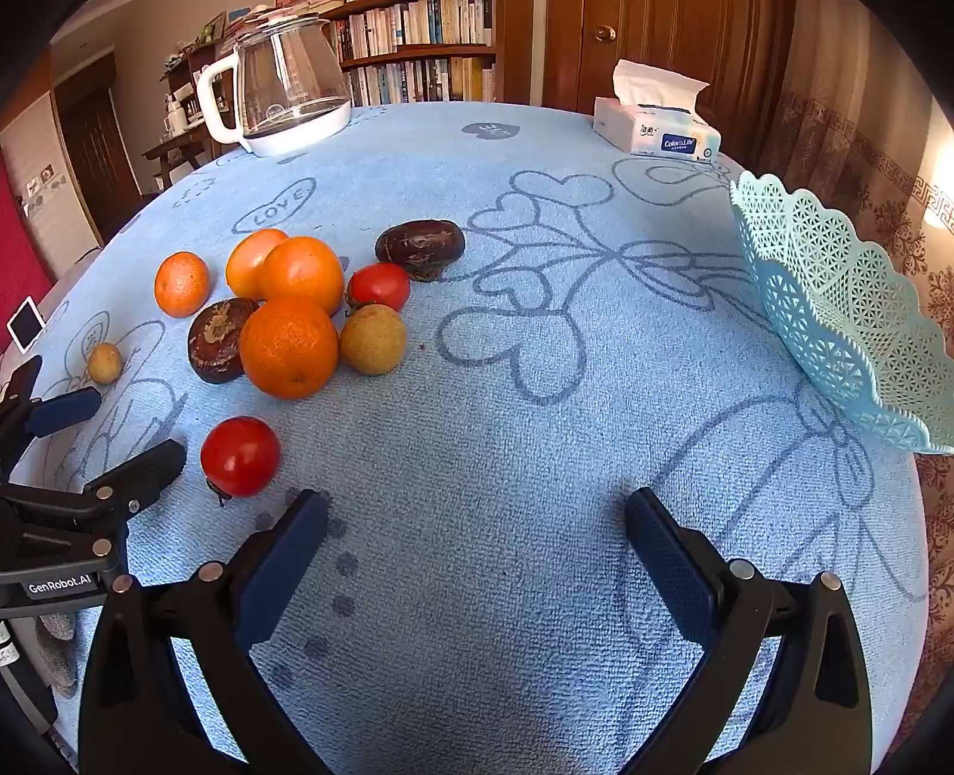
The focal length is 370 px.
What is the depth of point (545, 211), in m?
0.21
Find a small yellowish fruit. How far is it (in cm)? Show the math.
Location: (372, 340)
Endpoints: (372, 304), (372, 375)
Span in the image = 375 - 304 = 71 px
Real span ~ 2.6 cm
Distance from the camera = focal length * real span / span in the image = 370 * 2.6 / 71 = 13.5 cm
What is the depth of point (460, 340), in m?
0.15
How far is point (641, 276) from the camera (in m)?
0.17
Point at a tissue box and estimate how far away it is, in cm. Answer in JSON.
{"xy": [671, 133], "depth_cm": 27.1}
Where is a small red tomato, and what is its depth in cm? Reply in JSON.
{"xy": [239, 450], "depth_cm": 9.9}
